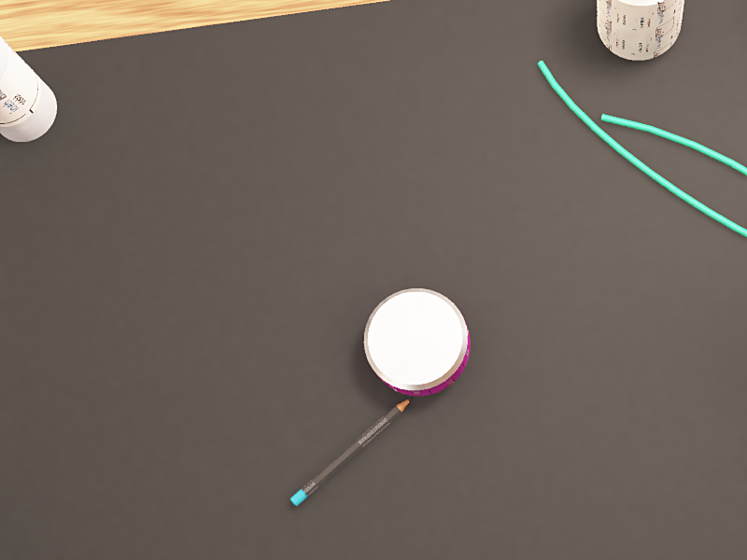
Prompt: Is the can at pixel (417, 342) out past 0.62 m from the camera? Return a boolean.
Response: true

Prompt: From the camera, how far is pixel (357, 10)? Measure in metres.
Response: Estimated at 1.33 m.

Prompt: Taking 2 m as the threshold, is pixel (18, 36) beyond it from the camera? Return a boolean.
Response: true

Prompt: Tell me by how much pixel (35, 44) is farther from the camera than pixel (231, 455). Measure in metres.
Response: Estimated 1.15 m.

